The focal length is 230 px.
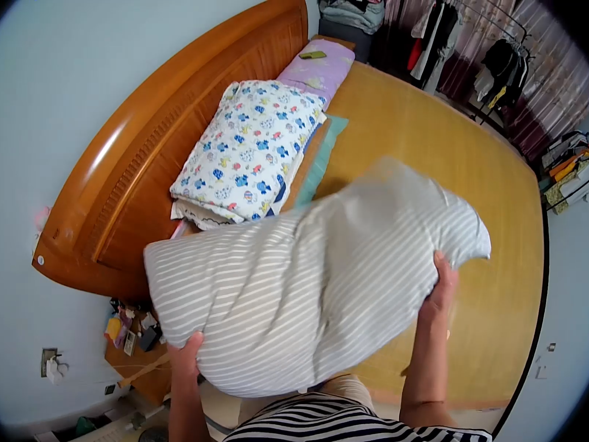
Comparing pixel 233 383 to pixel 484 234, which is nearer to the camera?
pixel 233 383

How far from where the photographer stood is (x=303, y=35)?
43.18 inches

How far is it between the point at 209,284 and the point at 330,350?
9.03 inches

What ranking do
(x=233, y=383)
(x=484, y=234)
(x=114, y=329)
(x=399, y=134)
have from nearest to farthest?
(x=233, y=383) < (x=484, y=234) < (x=114, y=329) < (x=399, y=134)

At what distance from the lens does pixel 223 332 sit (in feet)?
1.07

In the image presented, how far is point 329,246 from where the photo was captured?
0.44 metres

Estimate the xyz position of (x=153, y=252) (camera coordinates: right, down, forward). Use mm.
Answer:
(-278, 62, 384)

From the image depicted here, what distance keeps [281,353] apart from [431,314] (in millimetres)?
256

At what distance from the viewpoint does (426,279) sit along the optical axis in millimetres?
304

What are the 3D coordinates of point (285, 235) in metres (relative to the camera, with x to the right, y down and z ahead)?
(-0.019, 0.030, 0.477)

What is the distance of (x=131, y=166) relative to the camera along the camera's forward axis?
513 mm

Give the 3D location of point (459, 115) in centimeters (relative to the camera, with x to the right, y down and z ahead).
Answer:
(113.3, -71.2, 111.1)

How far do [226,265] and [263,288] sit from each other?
0.07m

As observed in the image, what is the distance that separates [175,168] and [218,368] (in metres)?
0.63

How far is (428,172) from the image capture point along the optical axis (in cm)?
97.5

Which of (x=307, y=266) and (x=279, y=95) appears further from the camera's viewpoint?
(x=279, y=95)

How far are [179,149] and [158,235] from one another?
0.33 meters

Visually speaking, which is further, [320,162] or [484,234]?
[320,162]

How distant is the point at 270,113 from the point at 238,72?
31.9 cm

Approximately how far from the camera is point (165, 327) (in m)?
0.30

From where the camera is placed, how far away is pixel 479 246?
11.89 inches

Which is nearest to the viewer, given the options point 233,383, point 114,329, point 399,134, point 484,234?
point 233,383

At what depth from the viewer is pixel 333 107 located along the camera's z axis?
1.04m
